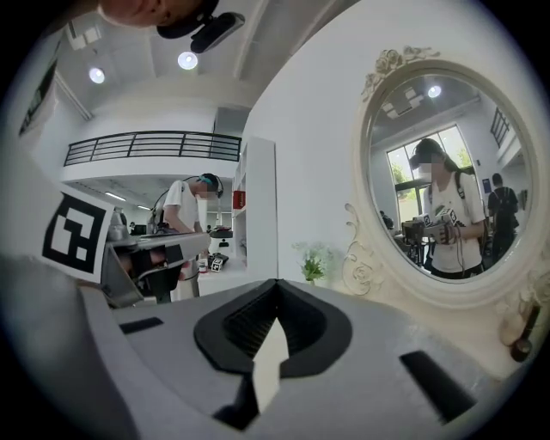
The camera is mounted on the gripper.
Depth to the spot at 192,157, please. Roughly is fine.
Looks like 2.8 m.
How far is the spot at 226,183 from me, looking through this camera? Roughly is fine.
It's 3.4 m away.
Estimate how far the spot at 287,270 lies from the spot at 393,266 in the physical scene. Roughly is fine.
Best guess: 0.7 m.
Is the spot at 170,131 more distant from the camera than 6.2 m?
no
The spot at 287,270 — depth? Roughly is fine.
It's 0.9 m away.
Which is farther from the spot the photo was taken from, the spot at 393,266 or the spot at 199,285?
That's the spot at 199,285.
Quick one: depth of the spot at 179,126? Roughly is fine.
Approximately 2.8 m.
